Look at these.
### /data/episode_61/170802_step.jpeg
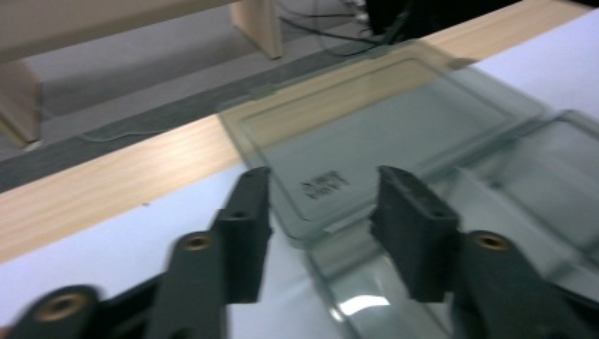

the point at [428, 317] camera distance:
16 centimetres
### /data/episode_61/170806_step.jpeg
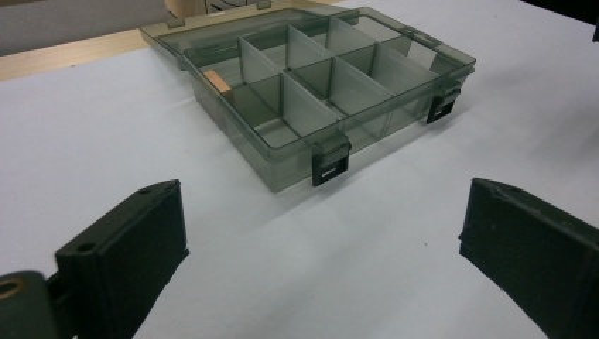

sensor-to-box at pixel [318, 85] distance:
25 centimetres
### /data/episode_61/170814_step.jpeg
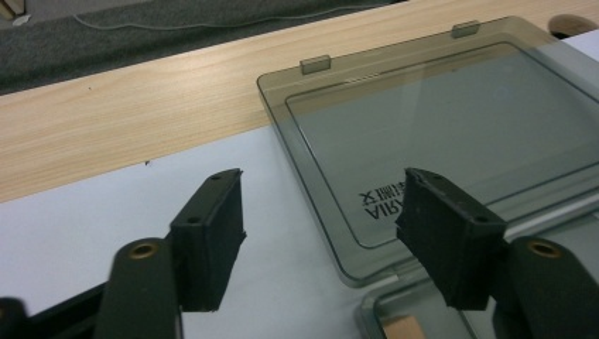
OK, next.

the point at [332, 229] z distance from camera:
15 centimetres
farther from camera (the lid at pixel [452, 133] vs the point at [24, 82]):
the point at [24, 82]
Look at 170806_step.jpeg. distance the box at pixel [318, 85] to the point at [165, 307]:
19 centimetres
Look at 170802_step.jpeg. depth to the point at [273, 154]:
24 centimetres
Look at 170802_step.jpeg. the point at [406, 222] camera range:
8 centimetres
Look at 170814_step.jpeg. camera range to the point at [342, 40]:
25 centimetres
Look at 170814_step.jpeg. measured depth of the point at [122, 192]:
16 centimetres
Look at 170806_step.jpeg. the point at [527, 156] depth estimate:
24 centimetres
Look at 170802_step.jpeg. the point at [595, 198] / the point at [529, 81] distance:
18 centimetres
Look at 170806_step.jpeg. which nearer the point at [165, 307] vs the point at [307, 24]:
the point at [165, 307]
